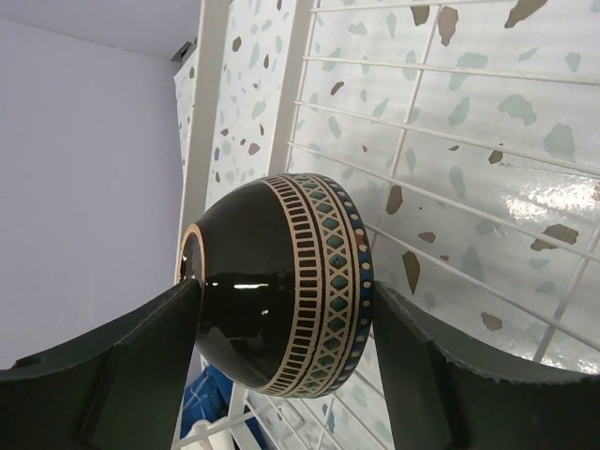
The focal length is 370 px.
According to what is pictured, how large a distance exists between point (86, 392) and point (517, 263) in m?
0.180

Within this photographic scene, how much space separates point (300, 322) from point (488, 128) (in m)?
0.138

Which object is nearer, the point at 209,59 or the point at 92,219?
the point at 209,59

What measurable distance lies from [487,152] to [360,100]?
0.316 ft

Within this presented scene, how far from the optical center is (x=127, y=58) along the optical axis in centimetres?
50.8

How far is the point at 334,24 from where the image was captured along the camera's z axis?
10.37 inches

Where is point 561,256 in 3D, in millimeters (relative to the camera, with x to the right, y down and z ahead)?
(114, 13, 161)

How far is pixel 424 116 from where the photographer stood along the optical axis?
210 millimetres

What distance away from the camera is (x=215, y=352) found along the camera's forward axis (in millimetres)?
133

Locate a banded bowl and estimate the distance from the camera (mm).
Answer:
(267, 309), 122 mm

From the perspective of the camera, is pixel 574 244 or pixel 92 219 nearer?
pixel 574 244

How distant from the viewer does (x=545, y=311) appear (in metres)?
0.167

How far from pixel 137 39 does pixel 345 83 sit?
1.228 feet

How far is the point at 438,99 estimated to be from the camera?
0.666ft

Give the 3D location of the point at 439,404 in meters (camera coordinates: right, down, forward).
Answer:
(0.026, 0.034, 0.071)

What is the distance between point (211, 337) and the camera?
0.131m

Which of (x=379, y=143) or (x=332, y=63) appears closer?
(x=379, y=143)

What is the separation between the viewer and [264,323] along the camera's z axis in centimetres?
12.2
